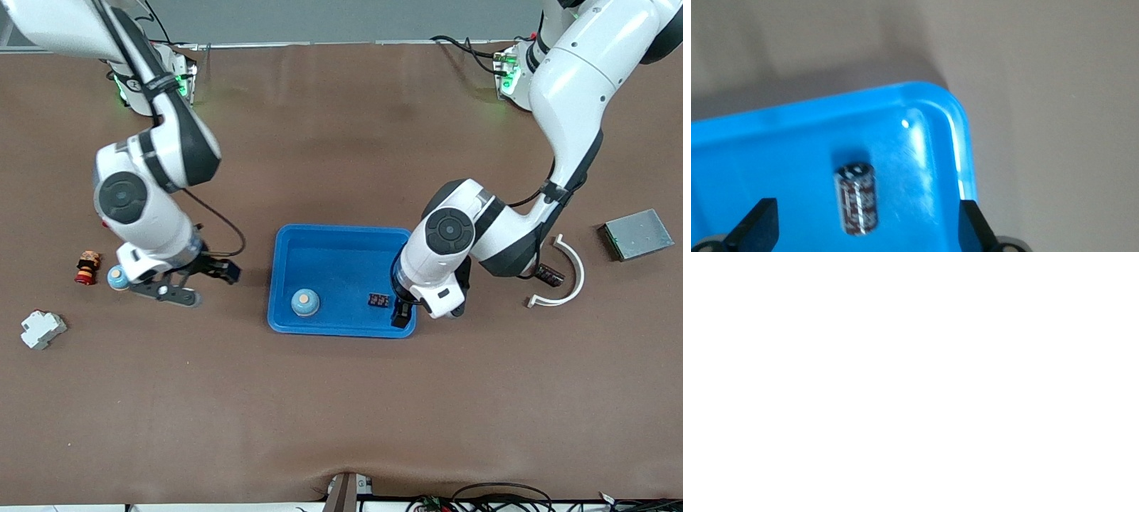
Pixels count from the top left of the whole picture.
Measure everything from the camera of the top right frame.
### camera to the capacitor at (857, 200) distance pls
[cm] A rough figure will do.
about 22 cm

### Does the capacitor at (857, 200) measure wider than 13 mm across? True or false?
true

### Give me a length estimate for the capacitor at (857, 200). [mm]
about 52 mm

